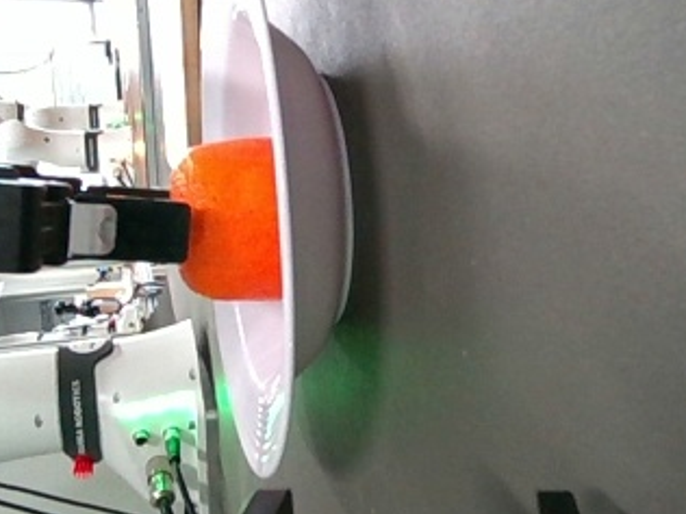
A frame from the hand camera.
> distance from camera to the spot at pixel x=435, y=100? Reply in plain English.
The z-distance from the camera to the spot at pixel x=435, y=100 is 8.8 inches.
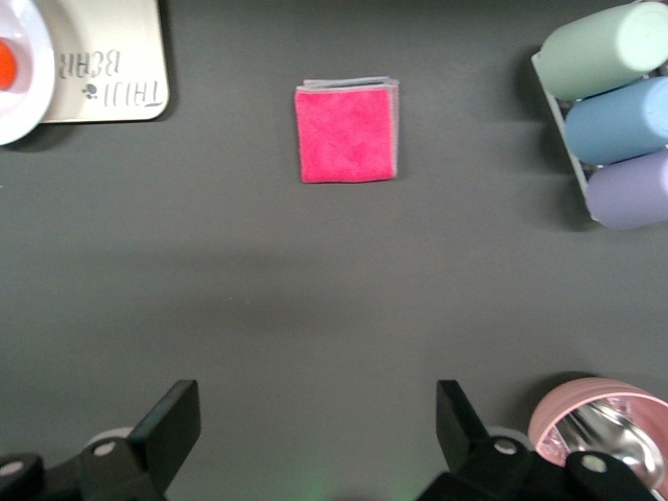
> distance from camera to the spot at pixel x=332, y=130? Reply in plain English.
The z-distance from the camera to the spot at pixel x=332, y=130 is 19.5 inches.
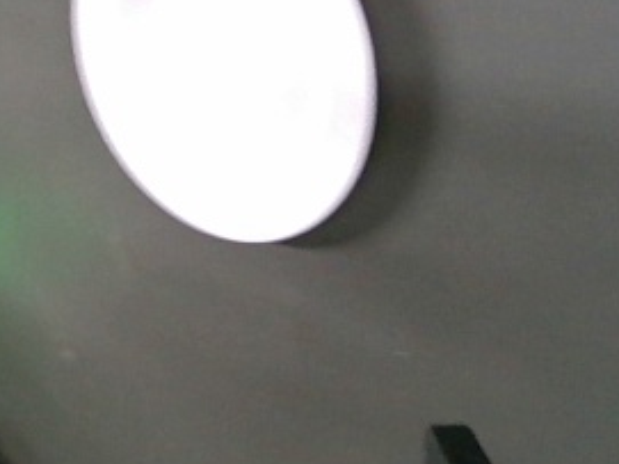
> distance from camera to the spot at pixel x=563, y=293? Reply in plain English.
The z-distance from the camera to the spot at pixel x=563, y=293 is 17.9 inches.
